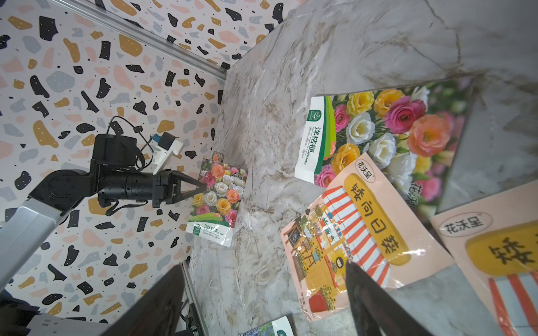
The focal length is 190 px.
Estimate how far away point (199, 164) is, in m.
0.764
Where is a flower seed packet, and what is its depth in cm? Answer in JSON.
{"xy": [402, 125], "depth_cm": 18.2}
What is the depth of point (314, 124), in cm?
27.7
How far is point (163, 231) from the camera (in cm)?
71.8
